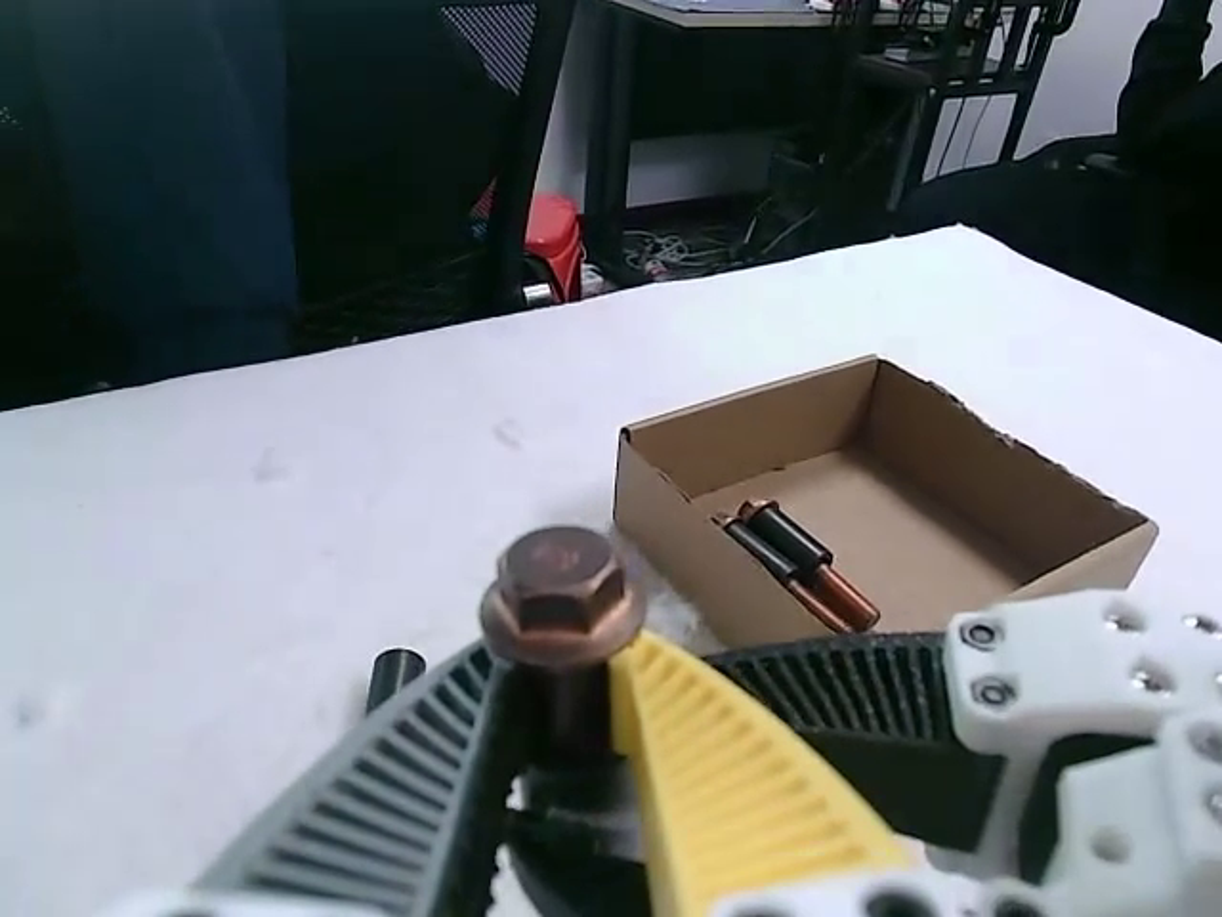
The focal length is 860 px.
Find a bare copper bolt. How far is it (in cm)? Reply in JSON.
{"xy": [562, 606], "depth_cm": 10.6}
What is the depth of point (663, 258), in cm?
198.5
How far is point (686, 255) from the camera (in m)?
2.01
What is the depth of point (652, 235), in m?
2.09
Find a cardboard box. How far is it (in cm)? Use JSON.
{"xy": [944, 516], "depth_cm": 38.0}
